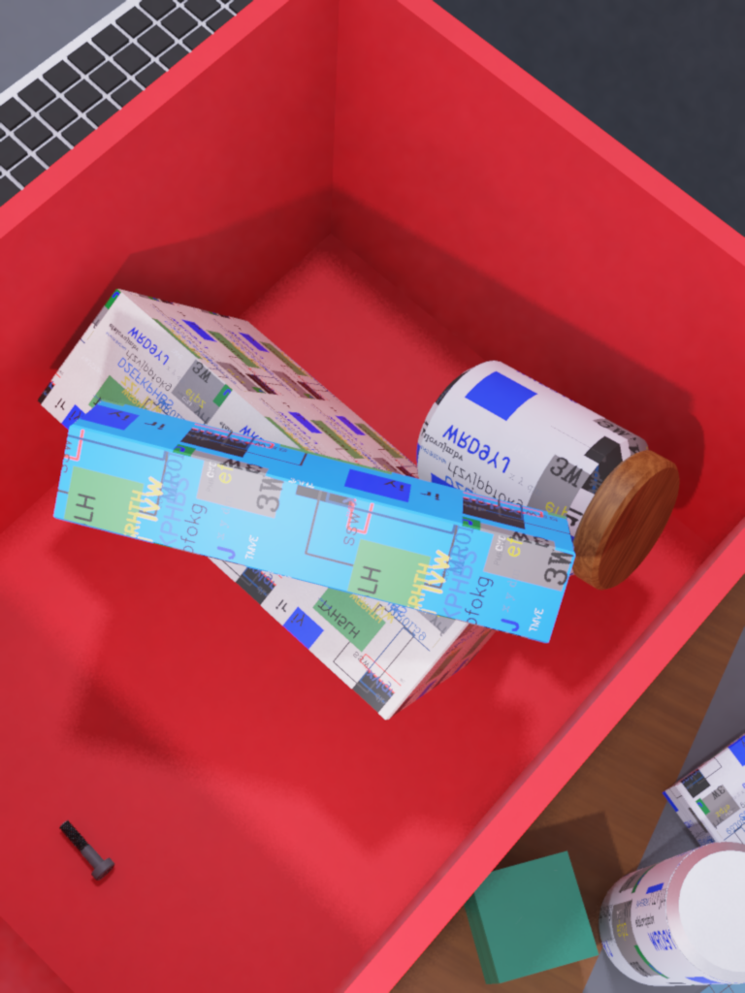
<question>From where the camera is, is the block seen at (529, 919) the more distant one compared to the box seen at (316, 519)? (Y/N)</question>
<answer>Y.</answer>
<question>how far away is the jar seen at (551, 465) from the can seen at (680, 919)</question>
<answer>0.195 meters.</answer>
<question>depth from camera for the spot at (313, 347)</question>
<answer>0.738 meters.</answer>
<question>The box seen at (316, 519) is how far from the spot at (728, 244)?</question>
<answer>0.195 meters.</answer>
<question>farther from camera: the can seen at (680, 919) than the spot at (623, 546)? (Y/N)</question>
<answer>N.</answer>
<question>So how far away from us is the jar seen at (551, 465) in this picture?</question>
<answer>0.583 meters.</answer>
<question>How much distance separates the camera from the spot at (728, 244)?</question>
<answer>0.521 meters.</answer>
